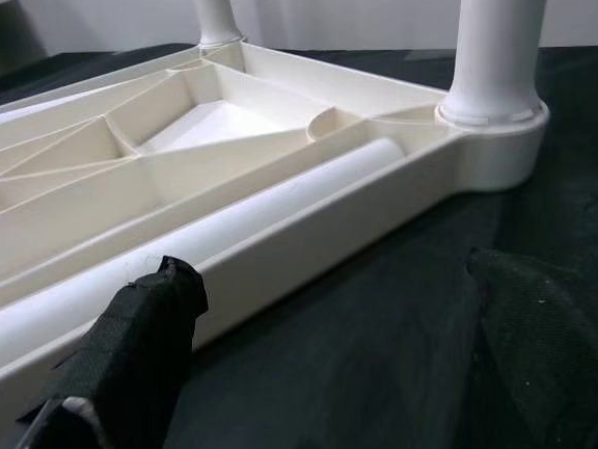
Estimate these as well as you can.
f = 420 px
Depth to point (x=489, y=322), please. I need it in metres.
0.091 metres from the camera.
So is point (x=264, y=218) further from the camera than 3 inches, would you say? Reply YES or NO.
YES.
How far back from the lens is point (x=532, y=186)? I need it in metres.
About 0.209 metres from the camera.
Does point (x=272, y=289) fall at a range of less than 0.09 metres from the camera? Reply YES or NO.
NO.
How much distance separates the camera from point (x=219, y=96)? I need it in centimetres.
Somewhere near 38.9 centimetres.
